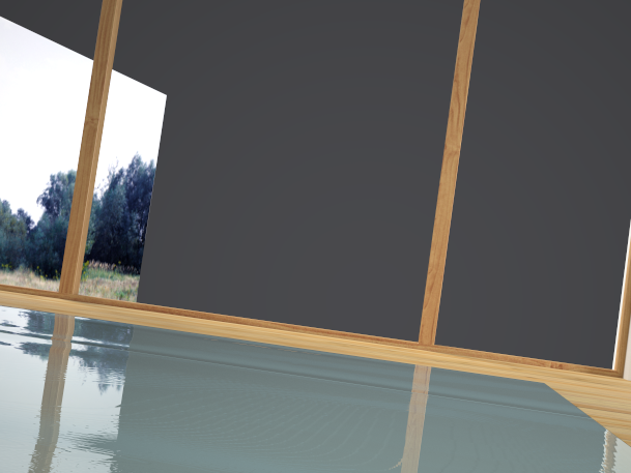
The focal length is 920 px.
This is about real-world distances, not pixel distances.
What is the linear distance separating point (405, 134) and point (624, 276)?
130 centimetres

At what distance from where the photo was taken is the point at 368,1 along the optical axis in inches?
187

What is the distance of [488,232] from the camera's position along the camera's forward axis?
457 centimetres

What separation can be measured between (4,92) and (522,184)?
276 cm

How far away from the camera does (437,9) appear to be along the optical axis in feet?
15.4

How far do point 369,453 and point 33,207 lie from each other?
13.1 ft

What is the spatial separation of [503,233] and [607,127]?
2.43 ft

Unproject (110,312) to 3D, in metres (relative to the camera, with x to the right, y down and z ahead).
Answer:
(-0.92, 0.34, 4.16)

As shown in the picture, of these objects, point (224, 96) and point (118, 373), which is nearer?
point (118, 373)

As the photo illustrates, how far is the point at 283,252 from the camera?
471 cm

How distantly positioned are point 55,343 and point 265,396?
2.53 ft

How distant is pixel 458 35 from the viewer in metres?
4.67

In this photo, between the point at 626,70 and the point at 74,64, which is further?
the point at 74,64

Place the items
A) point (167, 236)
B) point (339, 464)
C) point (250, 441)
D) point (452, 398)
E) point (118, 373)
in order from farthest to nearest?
point (167, 236) → point (452, 398) → point (118, 373) → point (250, 441) → point (339, 464)

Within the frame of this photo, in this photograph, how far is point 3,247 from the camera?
16.2ft

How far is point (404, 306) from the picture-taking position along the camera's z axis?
181 inches

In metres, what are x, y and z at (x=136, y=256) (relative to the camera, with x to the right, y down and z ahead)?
(-0.93, 0.10, 4.82)

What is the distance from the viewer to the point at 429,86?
184 inches

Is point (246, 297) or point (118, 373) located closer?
point (118, 373)

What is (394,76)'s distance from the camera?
15.4ft

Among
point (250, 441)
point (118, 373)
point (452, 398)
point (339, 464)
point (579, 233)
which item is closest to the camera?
point (339, 464)

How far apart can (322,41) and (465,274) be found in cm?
141

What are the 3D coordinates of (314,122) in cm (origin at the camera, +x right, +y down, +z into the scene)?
(0, -58, 474)
